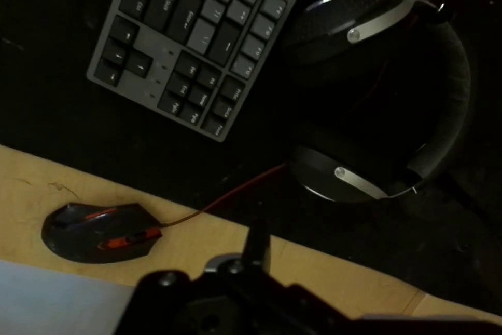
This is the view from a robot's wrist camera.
<question>If this photo were rotated 90 degrees clockwise, would the mouse at (93, 234) be below or above the headphones at (349, 42)?</question>
<answer>above</answer>
<question>To place a cup beside the mouse at (93, 234) on the side away from the headphones at (349, 42), should it go left or right of the mouse at (93, 234) in the image?</question>
<answer>left</answer>
